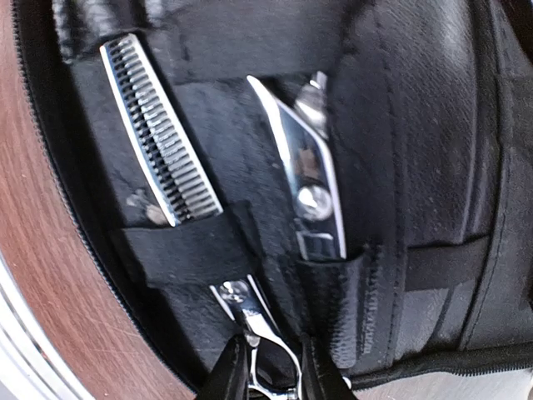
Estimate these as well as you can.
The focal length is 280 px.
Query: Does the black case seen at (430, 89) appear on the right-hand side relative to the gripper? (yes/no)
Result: Yes
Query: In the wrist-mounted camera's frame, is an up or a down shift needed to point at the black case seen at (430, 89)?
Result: Up, in its own frame.
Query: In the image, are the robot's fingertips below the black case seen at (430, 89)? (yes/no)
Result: Yes.
